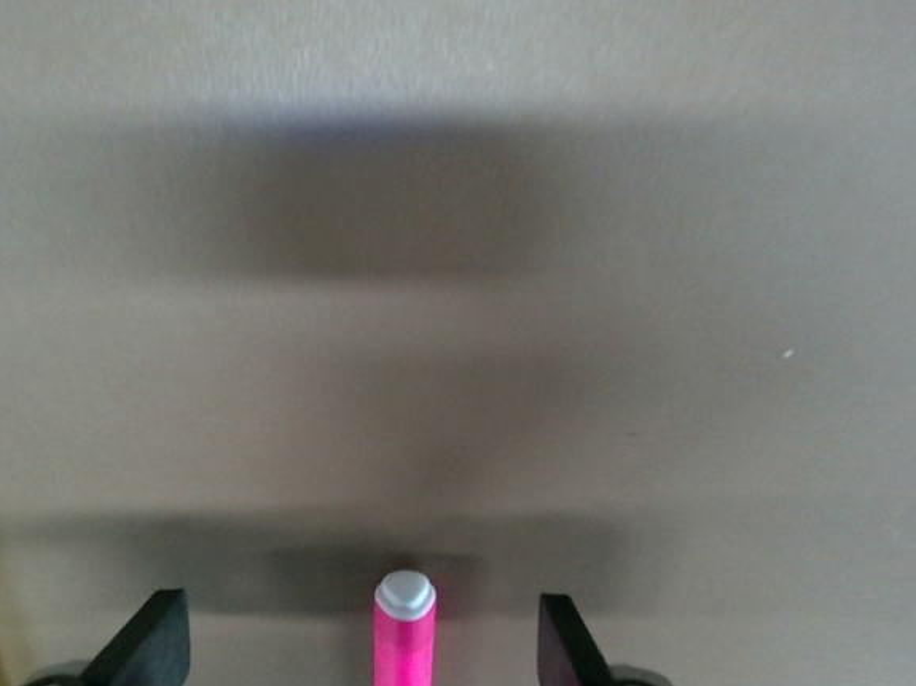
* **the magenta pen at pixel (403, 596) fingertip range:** 1.3 cm.
